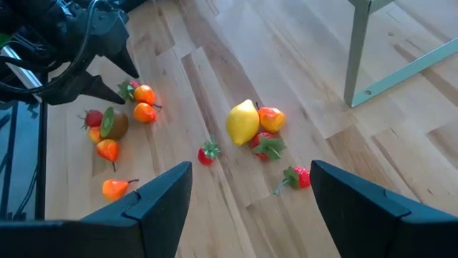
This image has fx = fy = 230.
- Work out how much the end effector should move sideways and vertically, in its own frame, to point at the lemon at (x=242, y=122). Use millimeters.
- 1 millimeter right, 37 millimeters down
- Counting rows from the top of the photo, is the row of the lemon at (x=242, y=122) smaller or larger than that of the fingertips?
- smaller
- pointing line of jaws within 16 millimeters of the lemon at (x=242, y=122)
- no
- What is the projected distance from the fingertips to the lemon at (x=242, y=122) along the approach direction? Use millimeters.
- 174 millimeters
